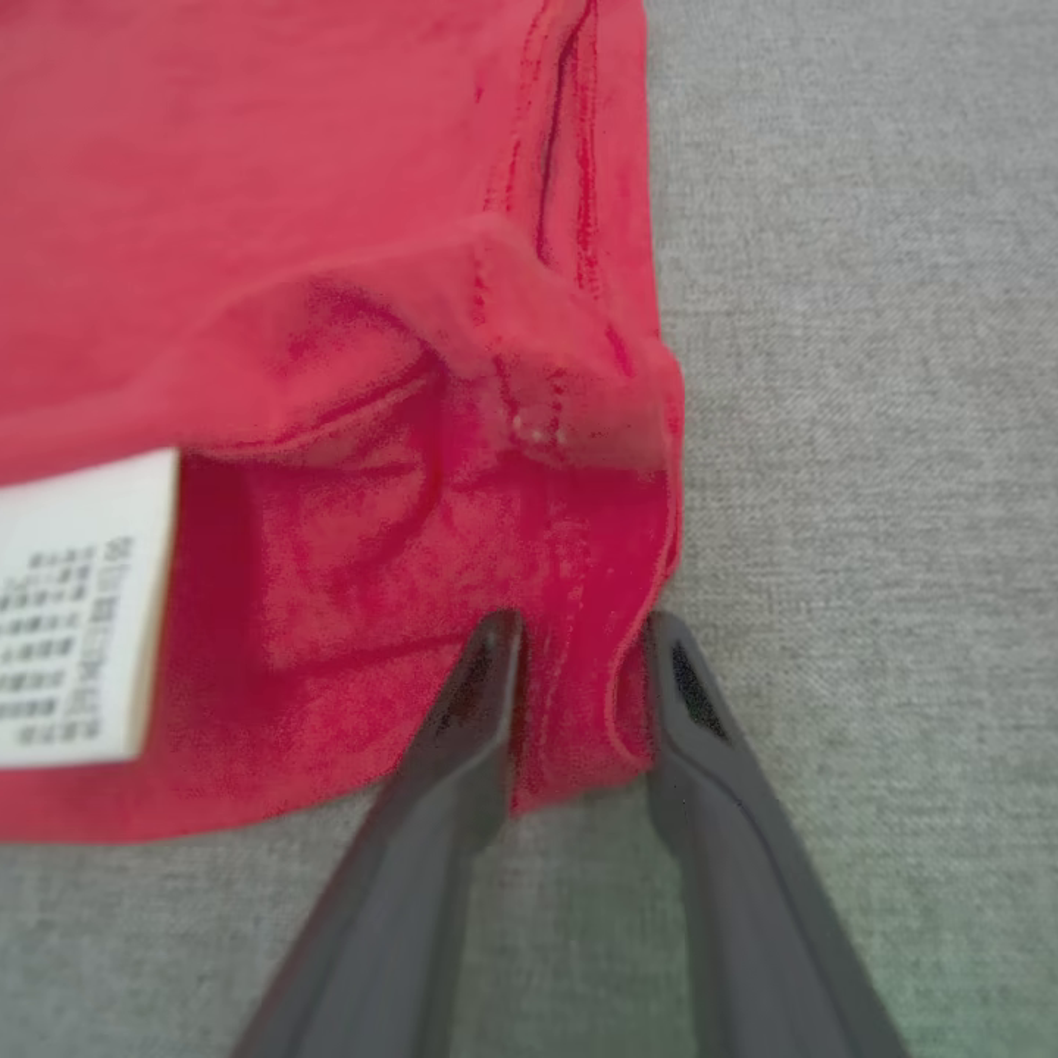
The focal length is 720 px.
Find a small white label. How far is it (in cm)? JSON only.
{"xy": [38, 656], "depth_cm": 6.8}
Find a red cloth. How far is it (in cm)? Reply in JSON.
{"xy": [71, 232], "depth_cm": 13.5}
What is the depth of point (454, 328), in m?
0.082
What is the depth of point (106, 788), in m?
0.090
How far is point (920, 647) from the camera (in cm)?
9.4
